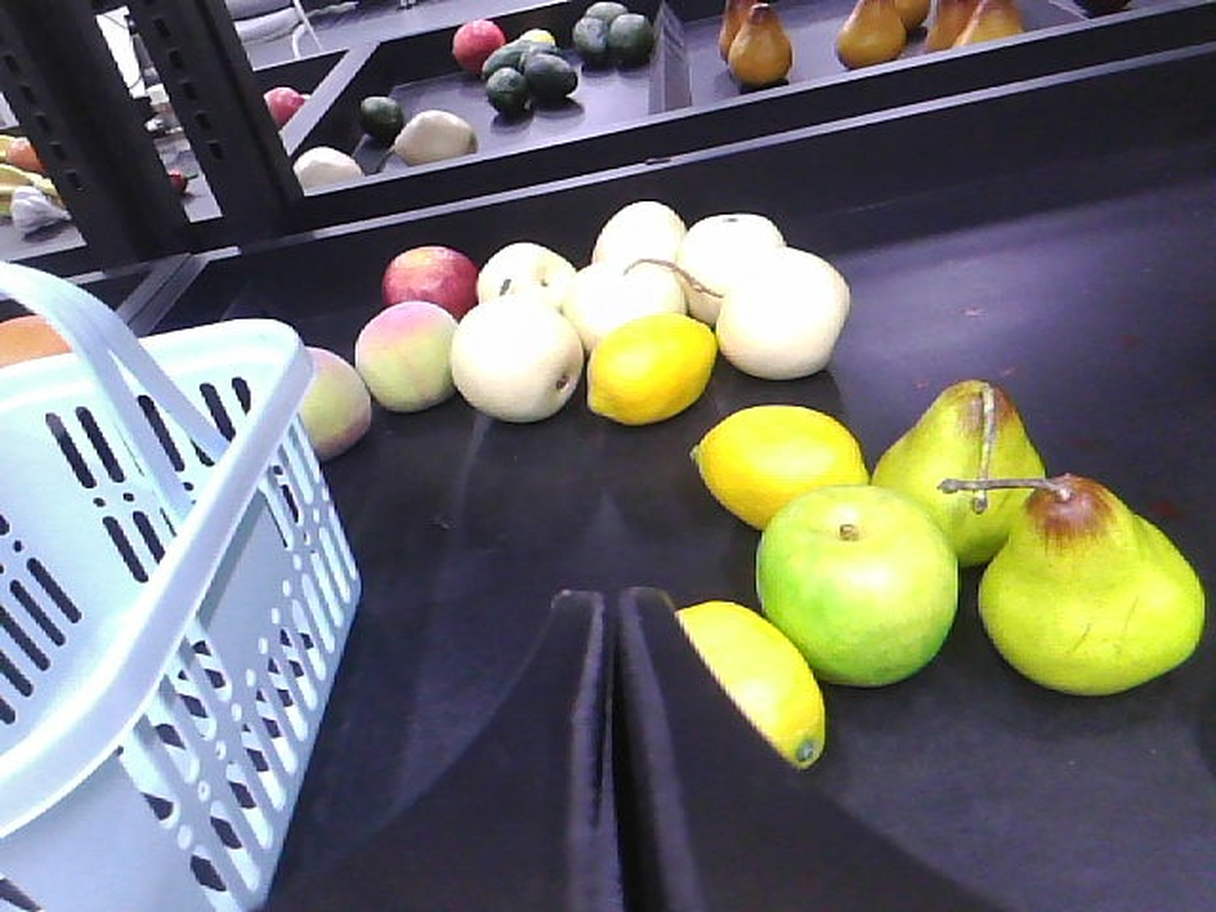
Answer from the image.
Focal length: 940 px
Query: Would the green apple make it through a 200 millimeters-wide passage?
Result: yep
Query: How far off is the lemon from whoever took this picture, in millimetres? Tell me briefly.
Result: Approximately 351 millimeters.
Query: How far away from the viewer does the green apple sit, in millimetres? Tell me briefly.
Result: Roughly 358 millimeters from the viewpoint.
